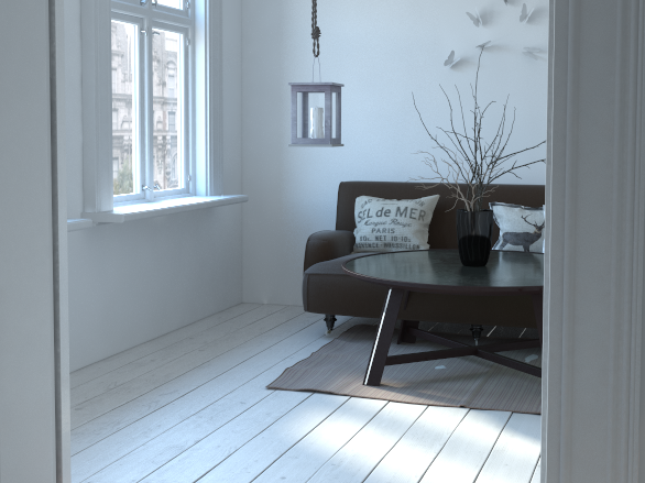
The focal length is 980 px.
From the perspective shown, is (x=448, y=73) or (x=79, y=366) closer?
(x=79, y=366)

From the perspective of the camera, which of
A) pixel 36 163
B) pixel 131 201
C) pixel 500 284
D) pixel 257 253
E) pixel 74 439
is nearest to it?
pixel 36 163

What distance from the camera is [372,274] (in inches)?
174

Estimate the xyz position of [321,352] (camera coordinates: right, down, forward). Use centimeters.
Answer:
(0, 56, 498)

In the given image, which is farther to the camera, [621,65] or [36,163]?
[36,163]

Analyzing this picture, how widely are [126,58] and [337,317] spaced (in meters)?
2.02

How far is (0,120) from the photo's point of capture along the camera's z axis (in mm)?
2335

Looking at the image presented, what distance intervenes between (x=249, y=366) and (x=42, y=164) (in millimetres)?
2454

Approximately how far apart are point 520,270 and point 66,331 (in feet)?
8.23

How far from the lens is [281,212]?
6398 mm

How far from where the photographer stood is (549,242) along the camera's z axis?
6.26 ft

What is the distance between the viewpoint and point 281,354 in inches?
198

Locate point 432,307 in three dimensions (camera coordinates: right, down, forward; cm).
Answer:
(57, 34, 511)

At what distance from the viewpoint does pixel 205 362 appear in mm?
4891

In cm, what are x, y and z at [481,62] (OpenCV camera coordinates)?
(97, -109, 586)

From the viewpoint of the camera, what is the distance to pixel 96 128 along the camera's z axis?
4.68 metres

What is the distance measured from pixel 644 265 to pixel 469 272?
2630 millimetres

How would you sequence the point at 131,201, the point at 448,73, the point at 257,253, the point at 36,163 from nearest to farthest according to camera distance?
1. the point at 36,163
2. the point at 131,201
3. the point at 448,73
4. the point at 257,253

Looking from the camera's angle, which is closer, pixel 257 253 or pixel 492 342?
pixel 492 342

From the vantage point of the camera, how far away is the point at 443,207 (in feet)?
18.9

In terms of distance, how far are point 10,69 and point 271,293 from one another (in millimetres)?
4211

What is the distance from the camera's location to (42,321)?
253cm

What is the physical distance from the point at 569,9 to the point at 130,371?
339 centimetres
